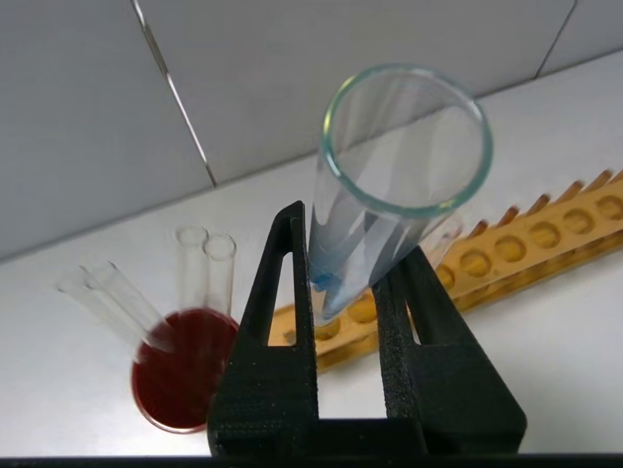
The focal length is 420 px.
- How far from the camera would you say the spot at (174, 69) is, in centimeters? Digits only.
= 31.8
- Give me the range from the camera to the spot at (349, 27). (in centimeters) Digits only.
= 34.6
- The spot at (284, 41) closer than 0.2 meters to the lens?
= no
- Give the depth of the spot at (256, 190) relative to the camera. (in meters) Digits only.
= 0.446
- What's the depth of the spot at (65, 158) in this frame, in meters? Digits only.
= 0.348
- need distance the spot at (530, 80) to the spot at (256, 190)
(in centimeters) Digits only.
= 35.2
